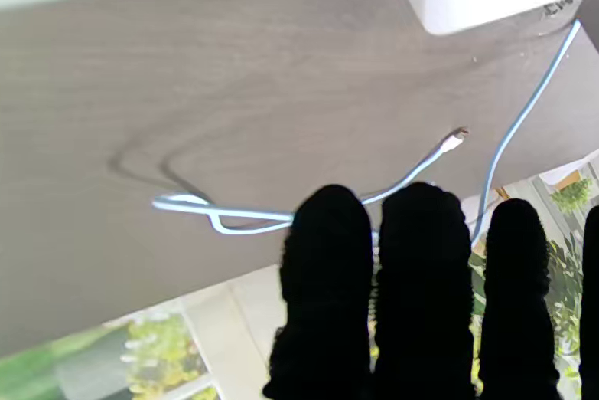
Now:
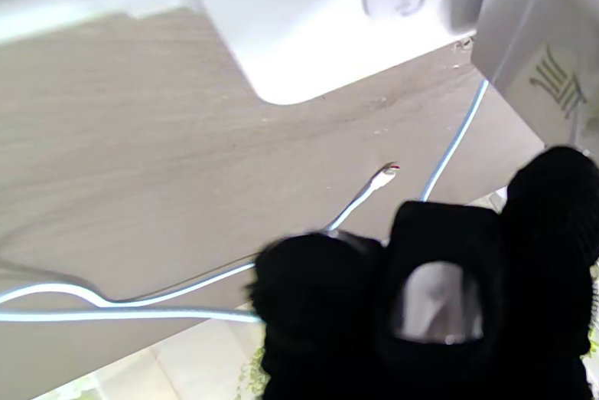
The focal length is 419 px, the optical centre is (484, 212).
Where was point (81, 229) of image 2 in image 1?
[229, 149]
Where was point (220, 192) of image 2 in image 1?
[330, 132]
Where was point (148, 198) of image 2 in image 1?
[280, 129]
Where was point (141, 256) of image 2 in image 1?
[256, 184]
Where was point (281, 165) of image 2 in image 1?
[380, 113]
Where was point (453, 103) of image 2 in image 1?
[528, 72]
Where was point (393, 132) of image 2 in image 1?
[473, 94]
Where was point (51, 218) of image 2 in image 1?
[215, 135]
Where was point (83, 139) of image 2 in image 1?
[260, 66]
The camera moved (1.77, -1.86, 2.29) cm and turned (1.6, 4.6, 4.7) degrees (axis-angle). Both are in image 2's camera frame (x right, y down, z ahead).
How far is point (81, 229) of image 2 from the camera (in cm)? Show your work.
Match in image 1: (229, 149)
Lens distortion: too large to triangulate
Depth by eye ≈ 14.5 cm
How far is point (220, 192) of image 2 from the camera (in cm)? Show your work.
Match in image 1: (330, 132)
Lens distortion: small
Corrected for the turn = (330, 132) rotated by (-1.6, -4.6, -4.7) degrees = (286, 156)
Disparity in x = 286 - 220 = 66 px
Pixels from centre = 286 - 484 = -198 px
Depth = (focal length × move right - pixels from centre × move ahead) / disparity = (419 × 1.77 - (-198) × 2.29) / 66 = (741.63 - (-453.42)) / 66 = 1195.05 / 66 = 18.1 cm
